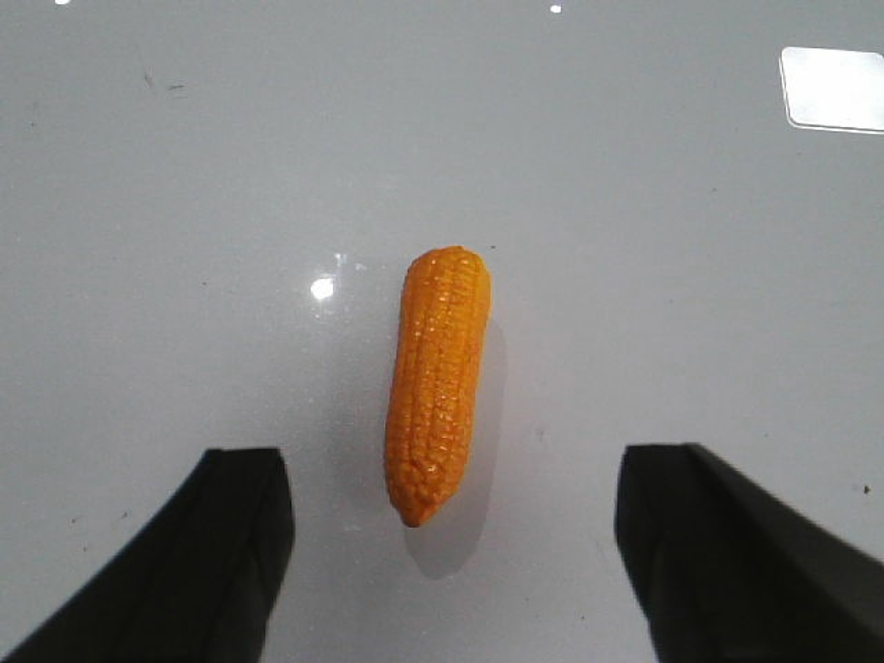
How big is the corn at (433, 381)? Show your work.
Actual size: about 13.4 cm
Opposite edges: (413, 527), (453, 246)
Size in pixels = sqrt((453 - 413)^2 + (527 - 246)^2) = 284 px
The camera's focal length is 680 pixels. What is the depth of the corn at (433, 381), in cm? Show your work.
Depth = focal length * actual size / size in pixels = 680 * 13.4 / 284 = 32.1 cm
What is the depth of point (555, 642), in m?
0.289
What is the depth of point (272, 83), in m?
0.453
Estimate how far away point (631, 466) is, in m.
0.107
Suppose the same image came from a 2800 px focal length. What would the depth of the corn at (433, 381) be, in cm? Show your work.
Depth = focal length * actual size / size in pixels = 2800 * 13.4 / 284 = 132.1 cm
